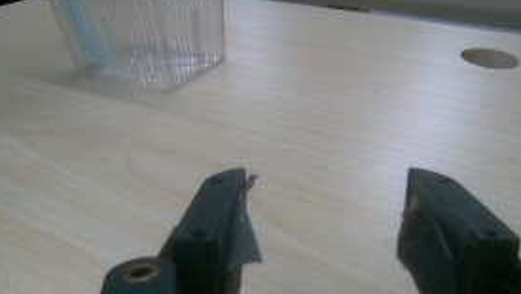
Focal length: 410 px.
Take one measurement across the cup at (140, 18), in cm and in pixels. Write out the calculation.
Actual size: about 12.4 cm
Endpoints: (57, 18), (222, 18)
Size in pixels = 222 - 57 = 165 px
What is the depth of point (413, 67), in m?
0.347
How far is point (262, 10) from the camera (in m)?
0.476
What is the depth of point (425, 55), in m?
0.367
